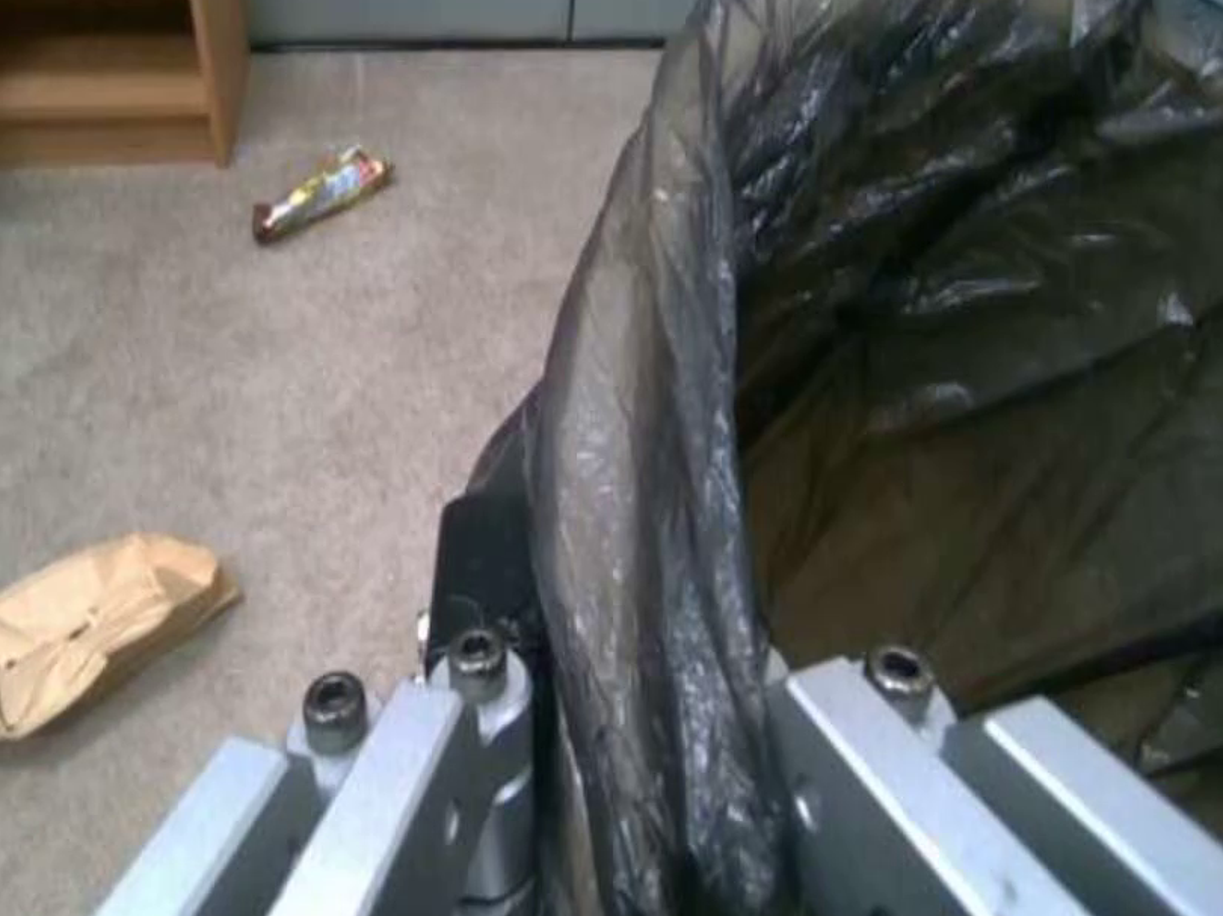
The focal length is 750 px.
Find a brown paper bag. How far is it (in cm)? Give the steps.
Pixel: (65, 634)
Endpoints: (19, 580), (93, 696)
Size in the image = √((93 − 19)² + (696 − 580)²) = 138 px
Actual size ≈ 9.7 cm
Depth = focal length × actual size / size in the image = 750 × 9.7 / 138 = 52.7 cm
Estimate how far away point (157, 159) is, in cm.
101.3
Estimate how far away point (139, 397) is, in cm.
75.0
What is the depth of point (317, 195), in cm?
94.7
